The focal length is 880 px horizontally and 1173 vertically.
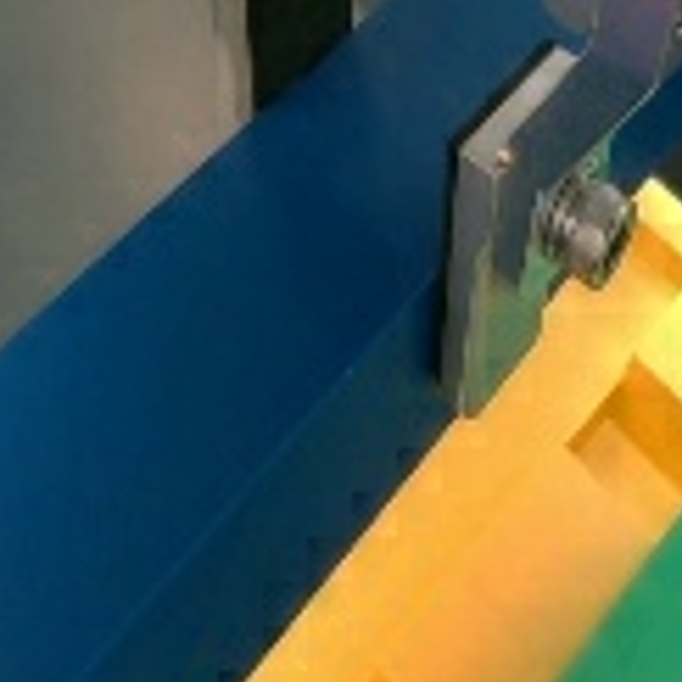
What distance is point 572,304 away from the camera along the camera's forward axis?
269 millimetres

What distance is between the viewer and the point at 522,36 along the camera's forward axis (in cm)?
14.6

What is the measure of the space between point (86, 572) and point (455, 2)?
0.313 ft

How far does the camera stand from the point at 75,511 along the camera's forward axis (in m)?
0.11

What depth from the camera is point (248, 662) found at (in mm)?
121

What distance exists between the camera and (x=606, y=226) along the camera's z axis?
0.11 metres

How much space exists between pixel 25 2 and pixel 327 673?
0.940ft

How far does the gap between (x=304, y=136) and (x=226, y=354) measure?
0.03 m

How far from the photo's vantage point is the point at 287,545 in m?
0.12

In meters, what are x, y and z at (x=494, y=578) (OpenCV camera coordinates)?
(0.038, 0.045, 0.216)

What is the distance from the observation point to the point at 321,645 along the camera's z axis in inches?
8.56

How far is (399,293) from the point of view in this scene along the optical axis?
0.396 feet

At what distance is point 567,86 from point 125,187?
26.0 centimetres

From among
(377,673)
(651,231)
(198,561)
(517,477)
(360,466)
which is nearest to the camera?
(198,561)

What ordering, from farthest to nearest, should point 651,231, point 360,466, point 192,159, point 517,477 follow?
1. point 192,159
2. point 651,231
3. point 517,477
4. point 360,466

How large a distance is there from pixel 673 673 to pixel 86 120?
280mm

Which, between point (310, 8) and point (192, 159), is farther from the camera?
point (192, 159)

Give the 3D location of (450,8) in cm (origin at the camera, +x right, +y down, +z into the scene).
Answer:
(1.8, -4.2, 15.2)

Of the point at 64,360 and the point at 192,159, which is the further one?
the point at 192,159

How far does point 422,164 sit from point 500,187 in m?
0.03

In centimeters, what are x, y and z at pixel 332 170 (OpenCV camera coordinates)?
(-0.1, -1.9, 13.4)

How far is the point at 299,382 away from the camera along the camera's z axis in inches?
4.48

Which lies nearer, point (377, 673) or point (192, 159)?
point (377, 673)
